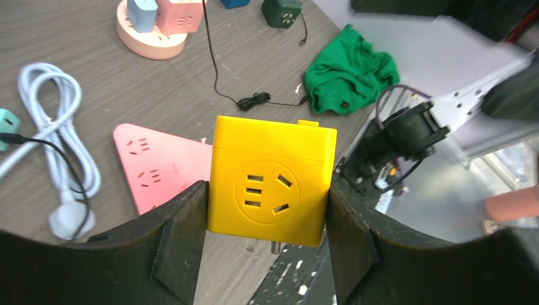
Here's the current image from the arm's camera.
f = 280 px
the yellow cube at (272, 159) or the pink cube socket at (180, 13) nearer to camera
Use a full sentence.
Of the pink cube socket at (180, 13) and the yellow cube at (272, 159), the one nearer the lens is the yellow cube.
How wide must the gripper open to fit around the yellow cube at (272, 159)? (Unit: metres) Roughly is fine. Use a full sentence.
The width across the yellow cube at (272, 159) works out to 0.06 m.
